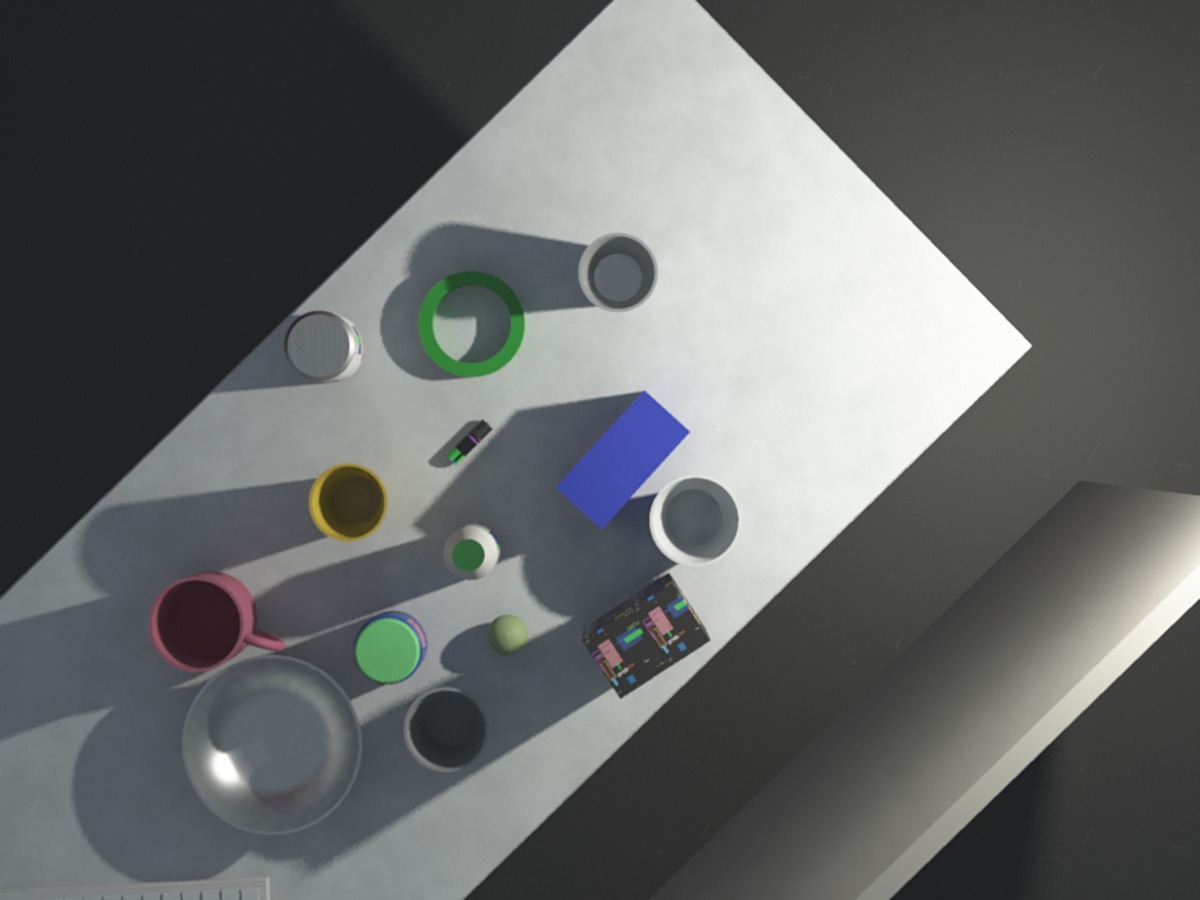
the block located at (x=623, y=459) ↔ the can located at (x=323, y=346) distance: 0.30 m
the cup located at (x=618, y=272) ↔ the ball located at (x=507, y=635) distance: 0.37 m
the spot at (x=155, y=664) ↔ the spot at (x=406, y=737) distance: 0.27 m
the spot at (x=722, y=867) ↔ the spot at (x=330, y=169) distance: 0.96 m
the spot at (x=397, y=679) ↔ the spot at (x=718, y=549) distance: 0.33 m
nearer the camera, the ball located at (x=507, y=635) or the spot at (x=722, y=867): the ball located at (x=507, y=635)
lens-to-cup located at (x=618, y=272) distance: 3.06 m
